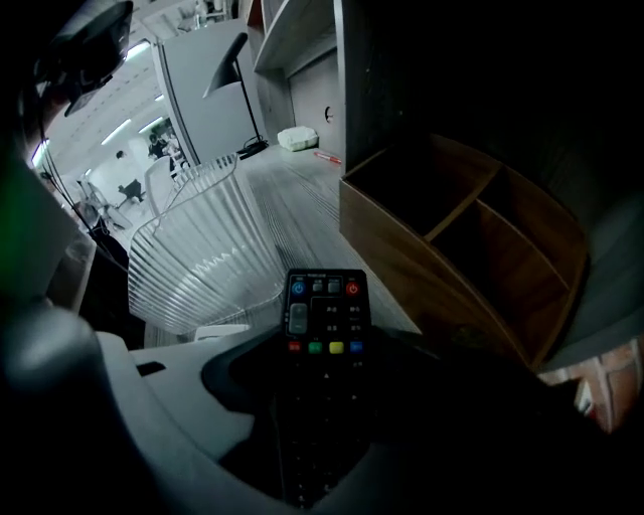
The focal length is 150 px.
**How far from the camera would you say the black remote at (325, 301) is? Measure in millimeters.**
86

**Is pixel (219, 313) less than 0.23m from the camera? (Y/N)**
Y

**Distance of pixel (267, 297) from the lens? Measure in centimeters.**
14.0

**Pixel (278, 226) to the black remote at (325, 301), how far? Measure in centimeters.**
16.5

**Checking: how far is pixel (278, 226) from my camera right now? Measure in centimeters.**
21.8

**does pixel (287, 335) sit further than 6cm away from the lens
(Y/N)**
Y

